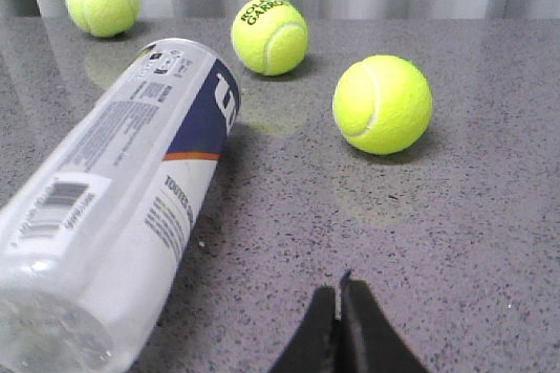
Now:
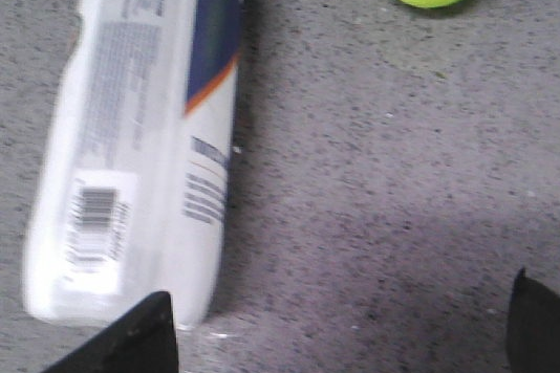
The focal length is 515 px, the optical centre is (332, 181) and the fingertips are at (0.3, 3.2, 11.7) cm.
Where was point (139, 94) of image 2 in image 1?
[129, 136]
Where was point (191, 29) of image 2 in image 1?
[183, 116]
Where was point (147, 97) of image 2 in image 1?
[135, 139]
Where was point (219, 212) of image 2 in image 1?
[177, 249]
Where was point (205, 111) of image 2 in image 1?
[182, 167]
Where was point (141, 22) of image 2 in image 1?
[144, 102]
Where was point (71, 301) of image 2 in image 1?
[8, 263]
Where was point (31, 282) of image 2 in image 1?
out of view
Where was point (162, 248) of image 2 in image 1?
[116, 237]
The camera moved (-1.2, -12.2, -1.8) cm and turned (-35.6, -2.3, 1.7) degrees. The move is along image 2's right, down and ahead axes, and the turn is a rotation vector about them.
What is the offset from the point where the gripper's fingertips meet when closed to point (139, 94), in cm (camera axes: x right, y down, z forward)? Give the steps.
Same point in image 1: (129, 136)
Lens distortion: small
Without the rotation = (129, 136) rotated by (35.6, 2.3, -1.7) degrees = (89, -246)
Parallax in y = -246 - 94 = -340 px
Pixels from centre = -246 - 181 = -427 px
Depth = (focal length * move down - pixels from centre * move ahead) / parallax = (515 * (-12.2) - (-427) * (-1.8)) / (-340) = (-6283 - 768.6) / (-340) = -7051.6 / (-340) = 20.7 cm
Right of the camera = (x - centre x) * depth / focal length = (139 - 332) * 20.7 / 515 = -7.8 cm
Down from the camera = (y - centre y) * depth / focal length = (94 - 181) * 20.7 / 515 = -3.5 cm
Offset = (right, down, depth) - fingertips = (-7.8, -3.5, 20.7) - (0.3, 3.2, 11.7) = (-8.1, -6.7, 9.0) cm
Would the fingertips close on that exact spot? no
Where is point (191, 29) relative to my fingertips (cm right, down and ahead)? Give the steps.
Same point in image 1: (183, 116)
Lens distortion: small
Without the rotation = (183, 116) rotated by (35.6, 2.3, -1.7) degrees = (150, -285)
Parallax in y = -285 - 29 = -314 px
Pixels from centre = -285 - 181 = -466 px
Depth = (focal length * move down - pixels from centre * move ahead) / parallax = (515 * (-12.2) - (-466) * (-1.8)) / (-314) = (-6283 - 838.8) / (-314) = -7121.8 / (-314) = 22.7 cm
Right of the camera = (x - centre x) * depth / focal length = (191 - 332) * 22.7 / 515 = -6.2 cm
Down from the camera = (y - centre y) * depth / focal length = (29 - 181) * 22.7 / 515 = -6.7 cm
Offset = (right, down, depth) - fingertips = (-6.2, -6.7, 22.7) - (0.3, 3.2, 11.7) = (-6.5, -9.9, 11.0) cm
Would the fingertips close on that exact spot? no
